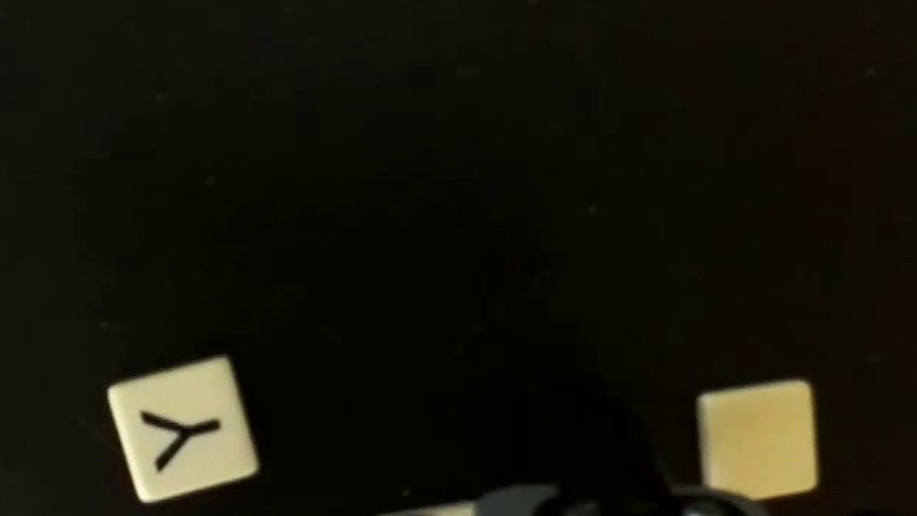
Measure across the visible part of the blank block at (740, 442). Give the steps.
Physical size ≈ 2.1 cm
Endpoints: (699, 445), (817, 437)
Apparent size = sqrt((817 - 699)^2 + (445 - 437)^2) = 118 px
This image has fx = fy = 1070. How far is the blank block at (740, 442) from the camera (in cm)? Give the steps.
Depth = focal length * physical size / apparent size = 1070 * 2.1 / 118 = 19.0 cm
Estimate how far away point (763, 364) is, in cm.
17.9
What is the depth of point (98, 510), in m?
0.166
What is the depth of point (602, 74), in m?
0.168
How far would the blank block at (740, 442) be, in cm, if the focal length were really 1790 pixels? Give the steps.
Depth = focal length * physical size / apparent size = 1790 * 2.1 / 118 = 31.9 cm
